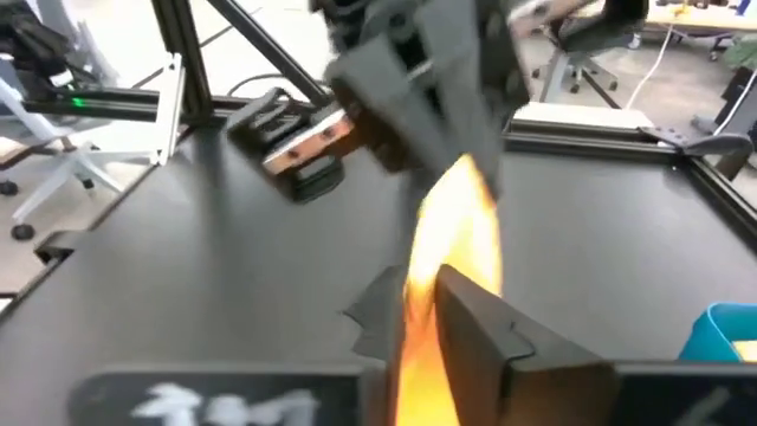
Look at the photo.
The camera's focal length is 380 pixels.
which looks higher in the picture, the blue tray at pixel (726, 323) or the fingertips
The fingertips are higher in the picture.

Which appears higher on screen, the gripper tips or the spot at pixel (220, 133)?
The spot at pixel (220, 133) is higher in the frame.

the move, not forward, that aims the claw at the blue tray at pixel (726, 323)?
In the plane at right angles to the fingers, the tool must move to align with the blue tray by 237 mm to the right and 112 mm down.

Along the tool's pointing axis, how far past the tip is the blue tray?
Moving straight along its axis, the tool tip reaches the level of the blue tray after 132 mm.

